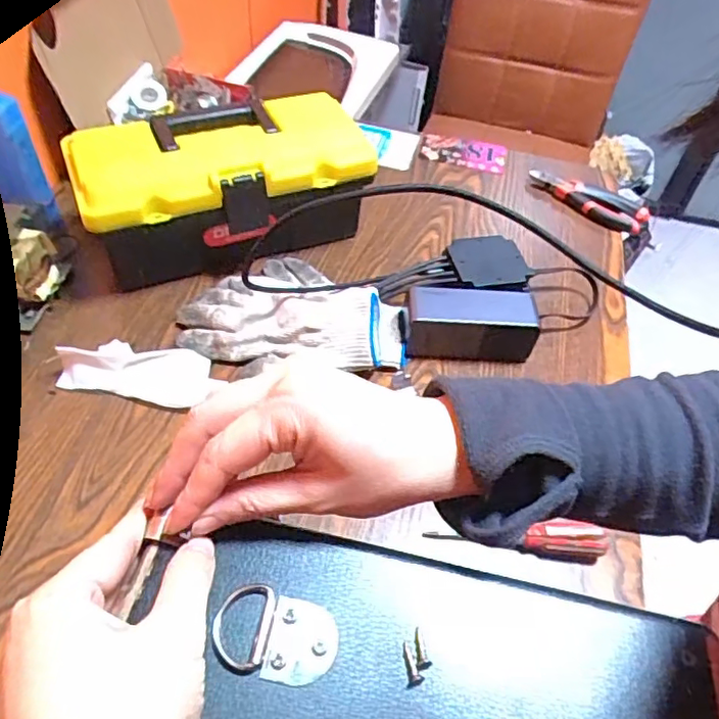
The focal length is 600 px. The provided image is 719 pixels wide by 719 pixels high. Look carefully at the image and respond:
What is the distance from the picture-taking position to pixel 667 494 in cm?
25.9

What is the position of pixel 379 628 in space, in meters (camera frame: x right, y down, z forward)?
(0.008, 0.105, 0.234)

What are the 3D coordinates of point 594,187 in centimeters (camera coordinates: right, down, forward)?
(30.3, -22.2, 77.1)

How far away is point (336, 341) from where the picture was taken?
0.564 m

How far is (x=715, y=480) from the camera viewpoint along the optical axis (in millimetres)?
255

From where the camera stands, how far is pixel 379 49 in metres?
1.177

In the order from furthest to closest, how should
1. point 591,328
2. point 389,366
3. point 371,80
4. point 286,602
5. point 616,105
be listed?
point 616,105 > point 371,80 > point 591,328 > point 389,366 > point 286,602

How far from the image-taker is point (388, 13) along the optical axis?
1625mm

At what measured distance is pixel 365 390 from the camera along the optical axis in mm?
249

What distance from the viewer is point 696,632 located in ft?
0.806

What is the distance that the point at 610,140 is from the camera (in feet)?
5.352

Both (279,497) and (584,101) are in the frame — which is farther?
(584,101)

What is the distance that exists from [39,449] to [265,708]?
37.3 centimetres

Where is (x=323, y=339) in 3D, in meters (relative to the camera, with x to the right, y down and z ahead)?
(-0.034, -0.019, 0.567)

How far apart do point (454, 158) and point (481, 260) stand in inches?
10.23

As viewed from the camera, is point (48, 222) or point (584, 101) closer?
point (48, 222)

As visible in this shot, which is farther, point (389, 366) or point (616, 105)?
point (616, 105)

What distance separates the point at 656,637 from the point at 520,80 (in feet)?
4.199

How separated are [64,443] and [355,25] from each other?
156.5 cm

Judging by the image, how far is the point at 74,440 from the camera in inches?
19.88

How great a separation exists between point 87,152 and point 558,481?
50.4cm

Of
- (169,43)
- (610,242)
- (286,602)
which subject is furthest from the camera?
(169,43)

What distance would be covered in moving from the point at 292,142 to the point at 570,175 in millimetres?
391
